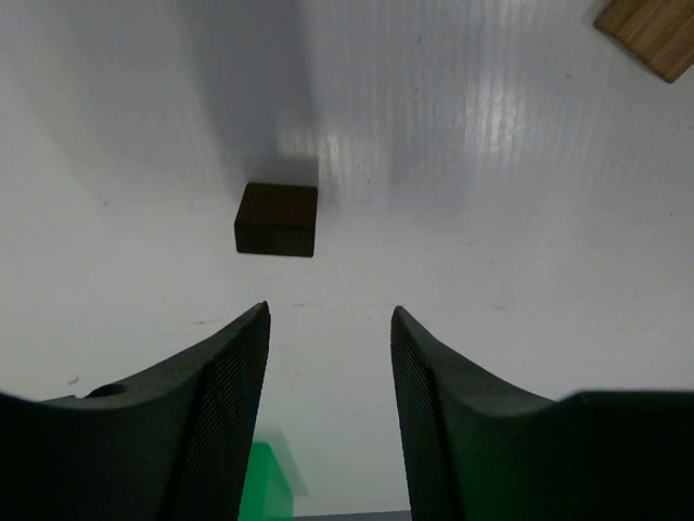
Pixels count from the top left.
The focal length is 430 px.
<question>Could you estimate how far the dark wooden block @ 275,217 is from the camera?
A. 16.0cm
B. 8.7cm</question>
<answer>A.</answer>
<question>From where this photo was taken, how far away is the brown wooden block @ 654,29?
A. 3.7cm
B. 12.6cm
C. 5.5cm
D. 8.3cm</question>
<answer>B.</answer>
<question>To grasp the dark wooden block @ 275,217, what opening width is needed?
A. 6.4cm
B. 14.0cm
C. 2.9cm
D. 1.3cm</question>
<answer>C.</answer>
